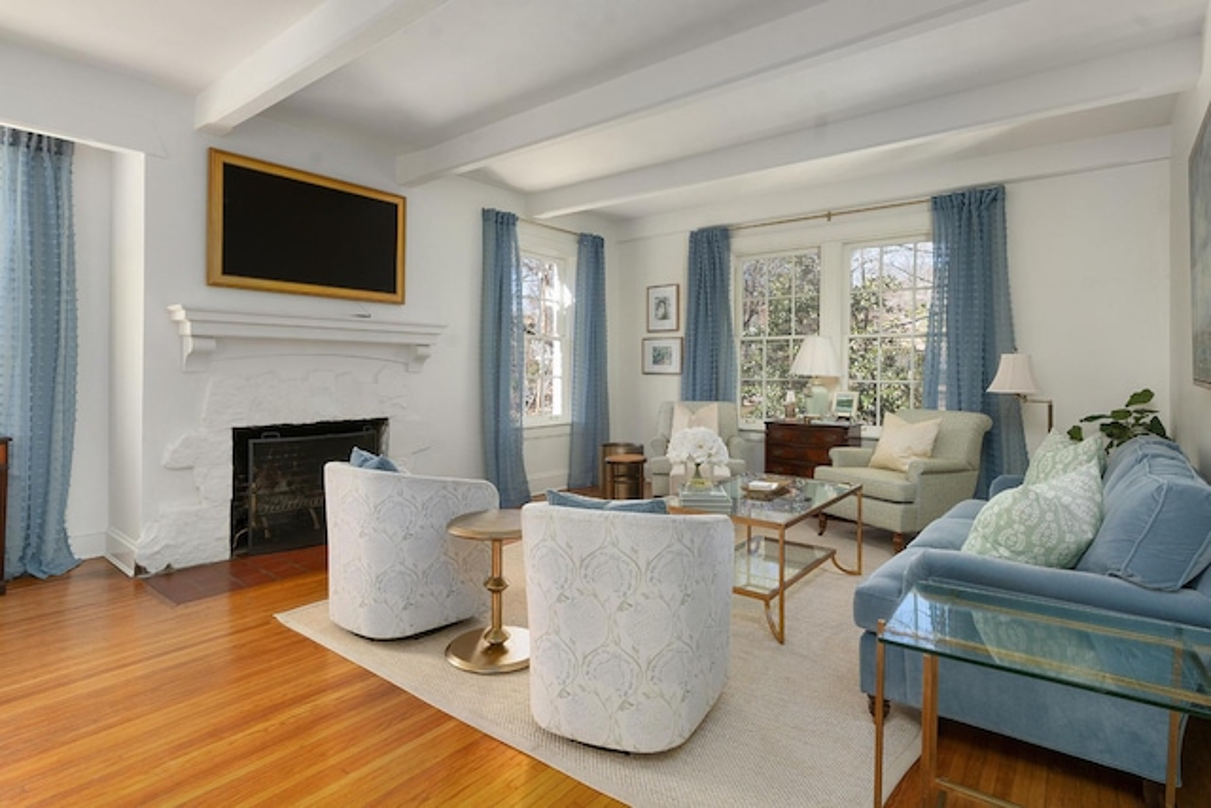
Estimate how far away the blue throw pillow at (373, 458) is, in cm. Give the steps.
Opposite edges: (349, 455), (399, 471)
Actual size ≈ 23.6 cm
Size in pixels = √((399 − 349)² + (471 − 455)²) = 52 px
Focal length ≈ 670 px
Depth = focal length × actual size / size in pixels = 670 × 23.6 / 52 = 304.1 cm
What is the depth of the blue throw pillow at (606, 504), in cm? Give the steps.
Opposite edges: (545, 498), (666, 507)
Actual size ≈ 37.9 cm
Size in pixels = √((666 − 545)² + (507 − 498)²) = 121 px
Depth = focal length × actual size / size in pixels = 670 × 37.9 / 121 = 209.9 cm
